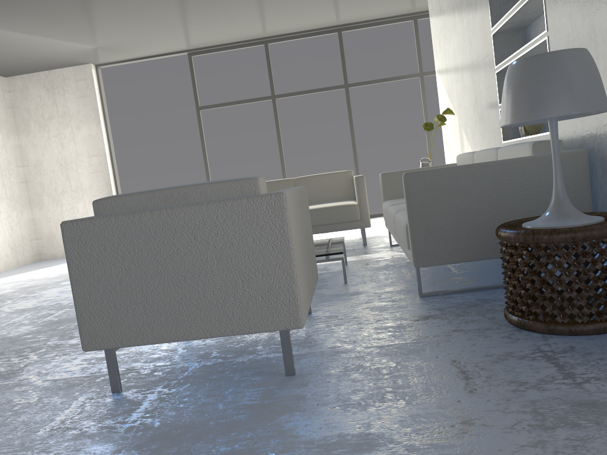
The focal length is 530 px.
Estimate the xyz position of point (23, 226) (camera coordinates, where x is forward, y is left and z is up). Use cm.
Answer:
(697, 371, 1)

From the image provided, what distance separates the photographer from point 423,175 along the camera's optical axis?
93.0 inches

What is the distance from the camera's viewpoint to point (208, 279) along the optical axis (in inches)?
65.9

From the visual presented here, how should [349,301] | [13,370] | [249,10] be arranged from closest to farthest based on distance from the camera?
[13,370], [349,301], [249,10]

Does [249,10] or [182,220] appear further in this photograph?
[249,10]

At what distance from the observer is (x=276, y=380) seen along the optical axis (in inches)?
66.1

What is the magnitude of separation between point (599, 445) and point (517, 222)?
1.09 meters

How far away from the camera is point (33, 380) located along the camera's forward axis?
2018 mm

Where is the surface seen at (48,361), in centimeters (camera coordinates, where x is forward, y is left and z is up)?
(226, 109, -57)

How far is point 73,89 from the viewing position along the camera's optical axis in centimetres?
693

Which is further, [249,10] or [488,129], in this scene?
[249,10]

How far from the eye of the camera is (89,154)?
7.01 metres

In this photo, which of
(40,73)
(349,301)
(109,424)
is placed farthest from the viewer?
(40,73)

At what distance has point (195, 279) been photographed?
1.68 metres

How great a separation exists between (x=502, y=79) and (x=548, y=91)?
201cm

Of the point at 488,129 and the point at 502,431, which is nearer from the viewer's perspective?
the point at 502,431

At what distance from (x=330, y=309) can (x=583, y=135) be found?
140cm

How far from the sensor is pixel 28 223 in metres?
7.09

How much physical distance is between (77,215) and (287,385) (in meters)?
6.28

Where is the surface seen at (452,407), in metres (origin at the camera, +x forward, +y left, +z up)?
(1.33, -0.38, -0.46)

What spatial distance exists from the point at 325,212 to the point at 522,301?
267cm

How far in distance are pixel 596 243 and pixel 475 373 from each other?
0.60 m

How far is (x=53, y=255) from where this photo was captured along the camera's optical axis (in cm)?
719
